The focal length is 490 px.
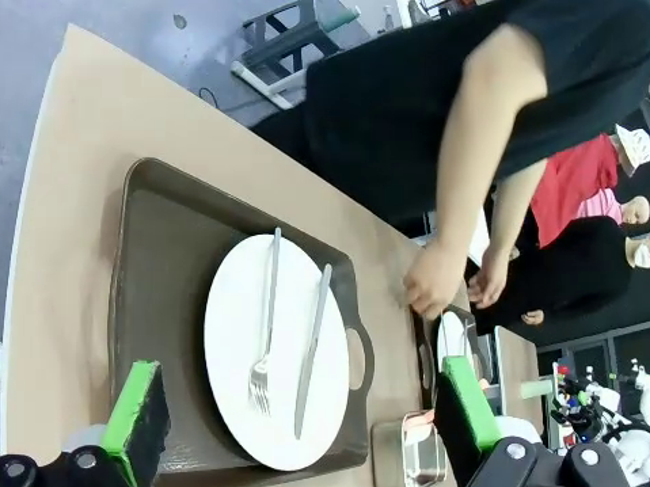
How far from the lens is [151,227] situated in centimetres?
42.7

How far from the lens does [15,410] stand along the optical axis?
277 millimetres

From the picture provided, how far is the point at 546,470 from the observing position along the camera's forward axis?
0.315 ft

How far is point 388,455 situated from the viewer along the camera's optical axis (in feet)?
2.12

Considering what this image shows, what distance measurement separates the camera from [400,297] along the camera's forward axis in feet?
2.90

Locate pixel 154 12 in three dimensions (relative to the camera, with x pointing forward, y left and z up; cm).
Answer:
(173.8, 67.3, 92.3)

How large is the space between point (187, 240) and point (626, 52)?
2.145ft

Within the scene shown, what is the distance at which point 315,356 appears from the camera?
22.48 inches

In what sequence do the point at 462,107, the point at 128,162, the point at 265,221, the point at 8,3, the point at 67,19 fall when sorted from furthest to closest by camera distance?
the point at 67,19, the point at 8,3, the point at 462,107, the point at 265,221, the point at 128,162

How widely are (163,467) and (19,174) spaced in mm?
1094

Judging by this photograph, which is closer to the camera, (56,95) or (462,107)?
(56,95)

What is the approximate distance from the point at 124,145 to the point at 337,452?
435 mm

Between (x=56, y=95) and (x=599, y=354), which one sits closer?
(x=56, y=95)

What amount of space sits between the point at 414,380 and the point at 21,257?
70.1 cm

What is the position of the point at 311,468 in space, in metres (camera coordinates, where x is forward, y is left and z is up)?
(0.512, 0.013, -0.251)

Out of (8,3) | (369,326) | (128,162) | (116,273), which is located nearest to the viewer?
(116,273)

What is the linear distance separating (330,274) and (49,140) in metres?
0.37

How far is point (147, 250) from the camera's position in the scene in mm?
416

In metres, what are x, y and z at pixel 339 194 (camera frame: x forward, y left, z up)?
(0.778, -0.024, 0.077)

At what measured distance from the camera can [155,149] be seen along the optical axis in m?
0.46

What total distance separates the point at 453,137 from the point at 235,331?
16.38 inches

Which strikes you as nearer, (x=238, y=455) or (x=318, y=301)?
(x=238, y=455)

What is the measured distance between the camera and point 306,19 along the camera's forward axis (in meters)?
2.04
